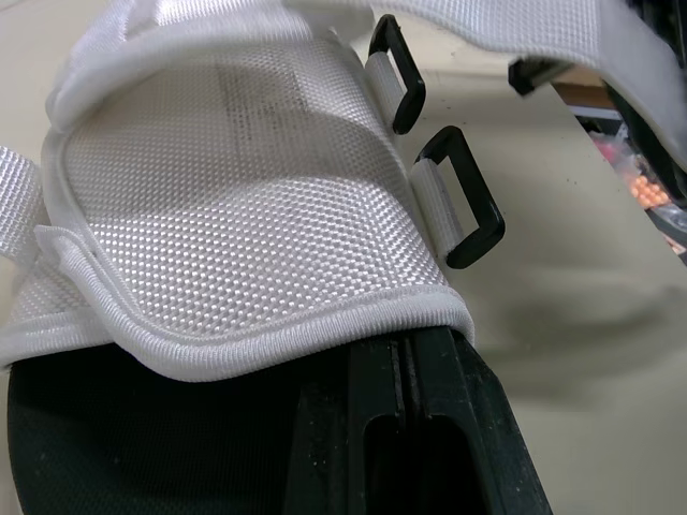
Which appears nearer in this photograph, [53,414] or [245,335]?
[245,335]

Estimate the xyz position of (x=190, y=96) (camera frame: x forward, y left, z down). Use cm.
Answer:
(9.9, 3.7, -3.8)

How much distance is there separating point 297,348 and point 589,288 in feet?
0.429

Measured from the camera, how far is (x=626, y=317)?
0.146 metres

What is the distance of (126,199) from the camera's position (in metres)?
0.091

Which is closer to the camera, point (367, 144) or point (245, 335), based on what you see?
point (245, 335)

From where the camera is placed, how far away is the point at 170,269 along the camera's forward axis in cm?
8.0

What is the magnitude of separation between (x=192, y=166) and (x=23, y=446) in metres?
0.073

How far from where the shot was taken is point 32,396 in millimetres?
98

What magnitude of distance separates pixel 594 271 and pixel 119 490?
16.6cm

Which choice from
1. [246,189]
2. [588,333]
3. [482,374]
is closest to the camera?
[482,374]

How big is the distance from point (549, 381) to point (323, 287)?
0.092 meters

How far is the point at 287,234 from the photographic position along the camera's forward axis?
81 millimetres

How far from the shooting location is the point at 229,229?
0.273 feet

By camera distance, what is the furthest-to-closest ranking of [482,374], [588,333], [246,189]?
1. [588,333]
2. [246,189]
3. [482,374]

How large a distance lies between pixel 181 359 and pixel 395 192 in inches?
2.05

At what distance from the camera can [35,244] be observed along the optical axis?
0.319 ft

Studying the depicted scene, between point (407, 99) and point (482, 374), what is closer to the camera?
point (482, 374)

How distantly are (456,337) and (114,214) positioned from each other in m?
0.075

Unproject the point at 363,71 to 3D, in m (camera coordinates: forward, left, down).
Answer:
(0.109, -0.004, -0.048)

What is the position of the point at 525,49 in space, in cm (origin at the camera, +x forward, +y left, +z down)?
(7.2, -3.1, -3.5)

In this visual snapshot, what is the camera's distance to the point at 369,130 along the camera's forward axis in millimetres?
97

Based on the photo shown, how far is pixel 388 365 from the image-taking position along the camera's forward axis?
0.065 metres
